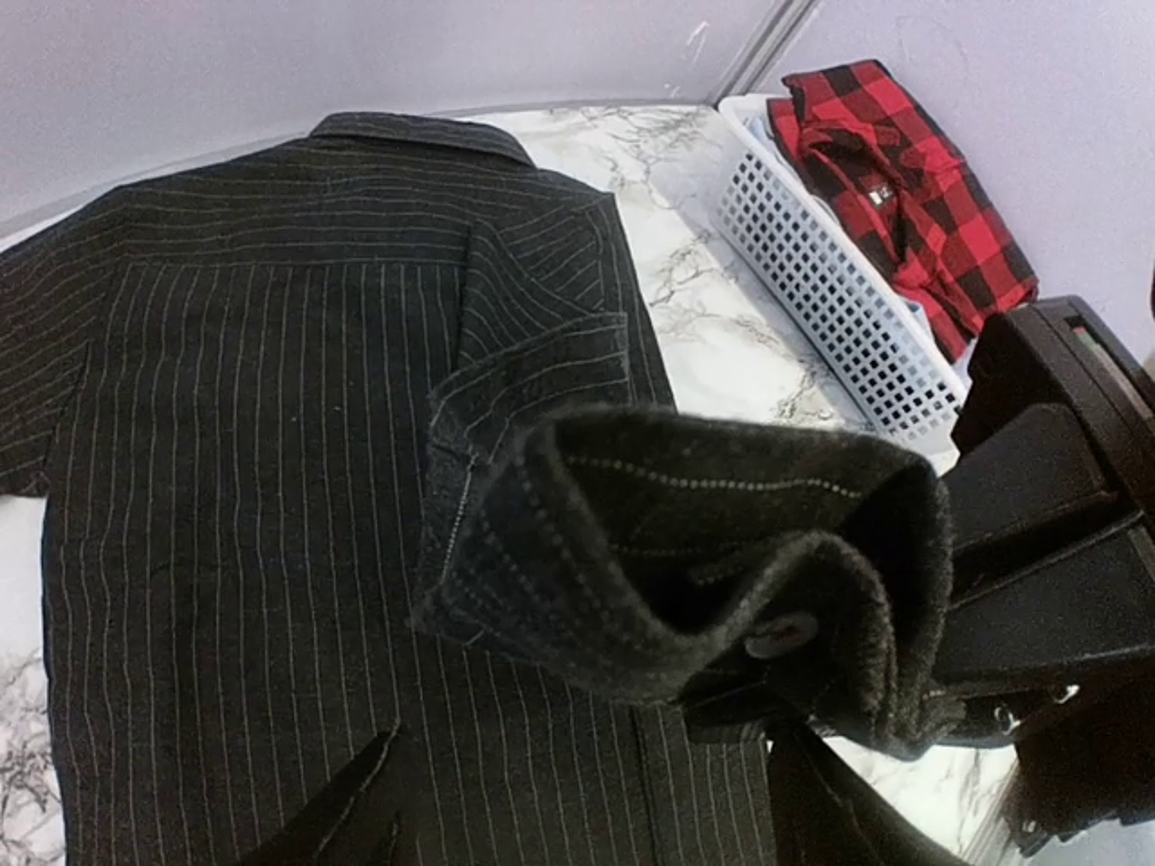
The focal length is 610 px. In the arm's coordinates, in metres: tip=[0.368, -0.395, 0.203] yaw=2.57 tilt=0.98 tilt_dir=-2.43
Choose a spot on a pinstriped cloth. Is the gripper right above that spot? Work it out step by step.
Pinstriped cloth: at (239, 341)
Spot straight below the gripper: (435, 747)
Offset right in the picture ≈ -0.127 m
Offset up in the picture ≈ 0.188 m
Picture right, in the arm's axes = (cos(yaw), sin(yaw)) = (cos(2.57), sin(2.57)) = (-0.841, 0.541)
Picture up, in the arm's axes = (-sin(yaw), cos(yaw)) = (-0.541, -0.841)
Move = offset right × picture right + offset up × picture up = -0.127 × (-0.841, 0.541) + 0.188 × (-0.541, -0.841) = (0.005, -0.227) m
Goal = tip + move = (0.368, -0.395) + (0.005, -0.227) = (0.373, -0.622) m
Length of the move = √(0.005² + (-0.227)²) = 0.227 m
Lined up (within 0.02 m)? 0.227 ≥ 0.02, so no
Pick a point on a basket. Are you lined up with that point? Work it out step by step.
Basket: at (872, 341)
Spot straight below the gripper: (435, 747)
Offset right in the picture ≈ 0.279 m
Offset up in the picture ≈ 0.261 m
Picture right, in the arm's axes = (cos(yaw), sin(yaw)) = (cos(2.57), sin(2.57)) = (-0.841, 0.541)
Picture up, in the arm's axes = (-sin(yaw), cos(yaw)) = (-0.541, -0.841)
Move = offset right × picture right + offset up × picture up = 0.279 × (-0.841, 0.541) + 0.261 × (-0.541, -0.841) = (-0.376, -0.069) m
Goal = tip + move = (0.368, -0.395) + (-0.376, -0.069) = (-0.008, -0.464) m
Length of the move = √((-0.376)² + (-0.069)²) = 0.382 m
Lined up (within 0.02 m)? 0.382 ≥ 0.02, so no
